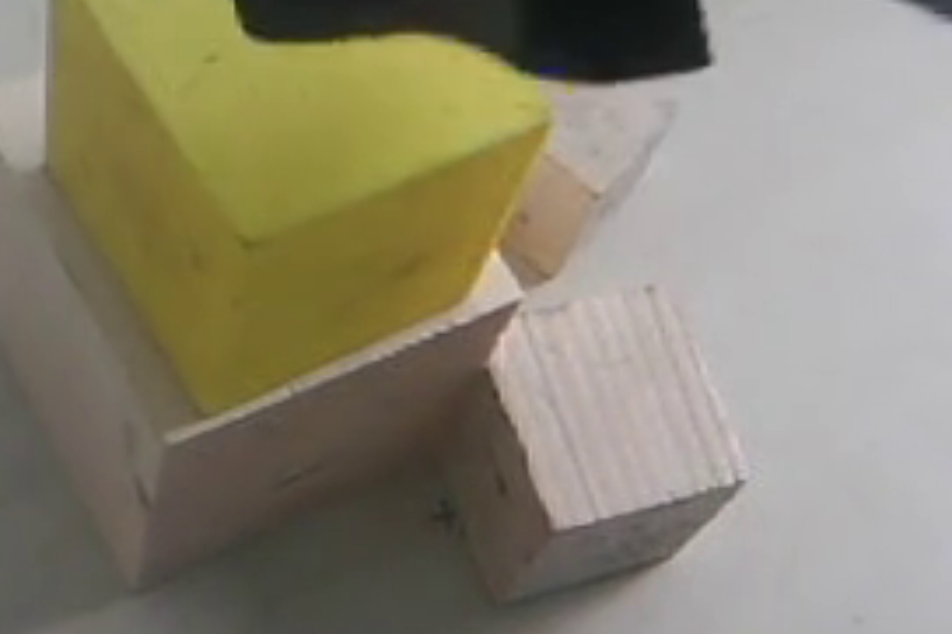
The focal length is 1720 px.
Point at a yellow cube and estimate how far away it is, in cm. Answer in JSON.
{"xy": [288, 204], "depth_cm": 26.4}
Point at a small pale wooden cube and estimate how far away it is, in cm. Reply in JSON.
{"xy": [593, 457], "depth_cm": 36.3}
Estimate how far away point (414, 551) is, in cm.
39.8
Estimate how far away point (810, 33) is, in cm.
49.2
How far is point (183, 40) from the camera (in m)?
0.27
